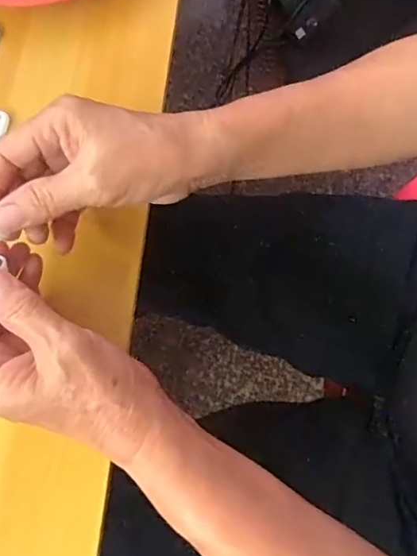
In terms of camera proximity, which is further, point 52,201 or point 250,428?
point 250,428

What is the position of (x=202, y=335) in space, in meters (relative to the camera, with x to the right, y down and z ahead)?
(-0.010, 0.097, 0.846)

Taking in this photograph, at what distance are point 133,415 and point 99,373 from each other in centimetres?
2.8

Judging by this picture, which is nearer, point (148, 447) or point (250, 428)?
point (148, 447)

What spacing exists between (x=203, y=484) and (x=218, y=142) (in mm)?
185

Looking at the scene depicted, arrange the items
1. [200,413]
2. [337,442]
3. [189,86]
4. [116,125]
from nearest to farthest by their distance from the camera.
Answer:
[116,125] < [337,442] < [200,413] < [189,86]

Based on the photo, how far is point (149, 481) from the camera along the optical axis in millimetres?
269

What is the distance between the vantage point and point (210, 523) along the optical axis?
0.260m

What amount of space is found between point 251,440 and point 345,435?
85 mm

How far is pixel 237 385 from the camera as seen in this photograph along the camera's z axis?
0.837 meters

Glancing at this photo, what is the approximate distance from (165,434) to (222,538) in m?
0.056

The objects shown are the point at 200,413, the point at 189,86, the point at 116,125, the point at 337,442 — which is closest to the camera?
the point at 116,125

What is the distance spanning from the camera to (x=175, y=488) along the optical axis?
0.265 metres

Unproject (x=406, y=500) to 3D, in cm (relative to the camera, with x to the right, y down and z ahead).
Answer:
(15.9, 17.8, 41.6)

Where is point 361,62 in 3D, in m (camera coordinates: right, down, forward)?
(0.100, -0.141, 0.307)

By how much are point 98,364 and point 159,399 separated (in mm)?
44

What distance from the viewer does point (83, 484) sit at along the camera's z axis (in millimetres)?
309

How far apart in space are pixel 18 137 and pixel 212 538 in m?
0.234

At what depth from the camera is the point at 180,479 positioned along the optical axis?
0.868 ft

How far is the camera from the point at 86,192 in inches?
10.12

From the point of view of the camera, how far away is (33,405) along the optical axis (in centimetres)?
25.1

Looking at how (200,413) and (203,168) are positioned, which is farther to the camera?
(200,413)

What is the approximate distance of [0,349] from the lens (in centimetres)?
26.5
